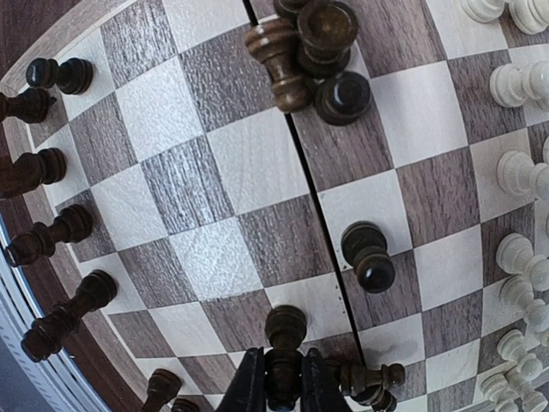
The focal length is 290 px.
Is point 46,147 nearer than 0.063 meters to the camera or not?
no
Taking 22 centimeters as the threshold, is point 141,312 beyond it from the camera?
no
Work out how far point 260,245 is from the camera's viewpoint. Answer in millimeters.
104 millimeters
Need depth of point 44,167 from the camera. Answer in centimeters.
9.4 centimeters
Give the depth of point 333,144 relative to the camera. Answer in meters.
0.092 meters
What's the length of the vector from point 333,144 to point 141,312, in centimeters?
11.3 centimeters
